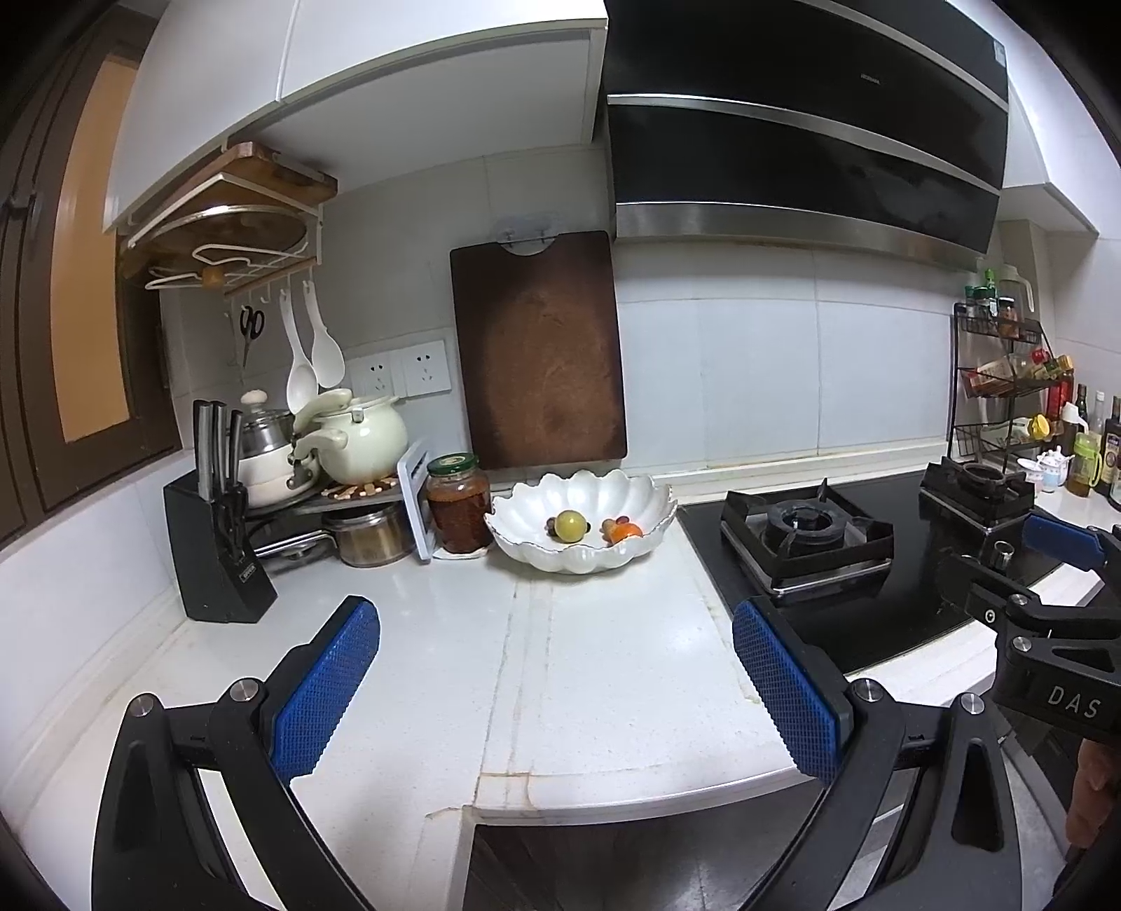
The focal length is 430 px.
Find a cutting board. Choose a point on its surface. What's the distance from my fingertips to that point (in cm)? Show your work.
Where the fingertips would meet: at (554, 588), depth ≈ 13.1 cm
Cutting board: at (540, 350), depth ≈ 69.1 cm
Ahead = object depth - fingertip depth = 69.1 - 13.1 = 56.0 cm
Right of the fingertips ≈ -2.5 cm
Down from the fingertips ≈ -24.3 cm
Total distance = sqrt(ahead^2 + right^2 + down^2) = sqrt(56.0^2 + (-2.5)^2 + (-24.3)^2) = 61.1 cm
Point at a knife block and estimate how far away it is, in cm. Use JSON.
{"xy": [218, 553], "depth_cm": 46.4}
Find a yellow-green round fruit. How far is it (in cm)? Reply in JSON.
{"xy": [570, 527], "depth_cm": 63.9}
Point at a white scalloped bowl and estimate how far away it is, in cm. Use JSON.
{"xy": [637, 551], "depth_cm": 54.7}
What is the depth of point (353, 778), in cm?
27.9
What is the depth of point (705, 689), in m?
0.353
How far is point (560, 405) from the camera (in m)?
0.720
